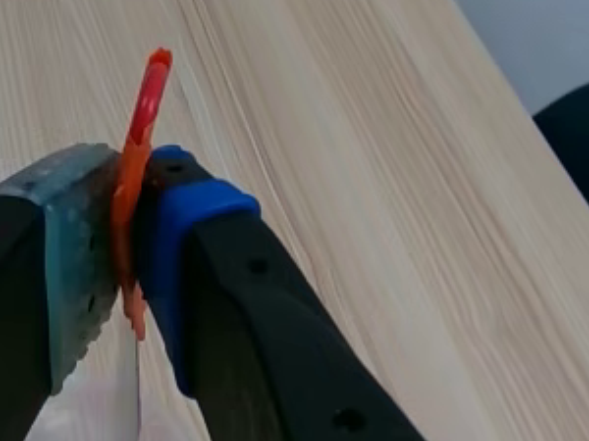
<question>How far away does point (326, 73) sit from the point where this was shot in inches?</question>
<answer>21.5 inches</answer>
<question>Which of point (216, 332) and point (348, 20) is the camera farther from?</question>
<answer>point (348, 20)</answer>
<question>Quick one: point (248, 291) or point (30, 91), which is farther out from the camera?</question>
<answer>point (30, 91)</answer>
<question>Point (277, 398) — depth in inches?</question>
<answer>2.8 inches</answer>
<question>In this picture, how far from the camera is point (291, 391) in inches?</question>
<answer>2.8 inches</answer>
